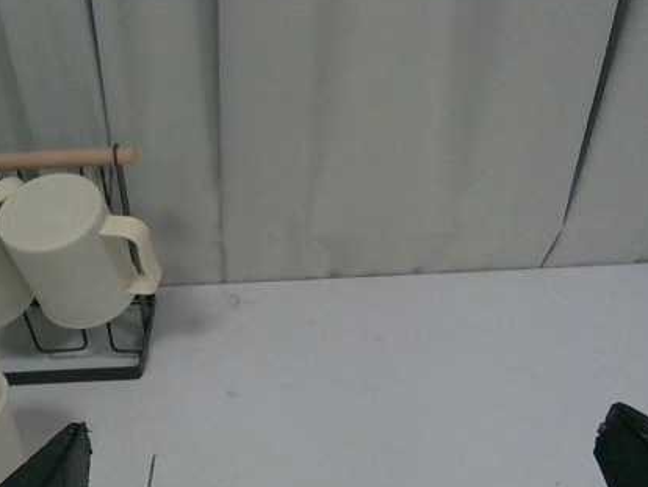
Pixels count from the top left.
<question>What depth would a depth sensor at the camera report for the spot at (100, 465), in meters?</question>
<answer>around 0.419 metres</answer>
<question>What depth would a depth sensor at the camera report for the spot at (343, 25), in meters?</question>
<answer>around 0.507 metres</answer>
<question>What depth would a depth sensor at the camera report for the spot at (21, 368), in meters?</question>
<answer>around 0.509 metres</answer>
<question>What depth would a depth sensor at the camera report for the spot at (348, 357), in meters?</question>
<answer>around 0.539 metres</answer>
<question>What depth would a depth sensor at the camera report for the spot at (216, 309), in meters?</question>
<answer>around 0.602 metres</answer>
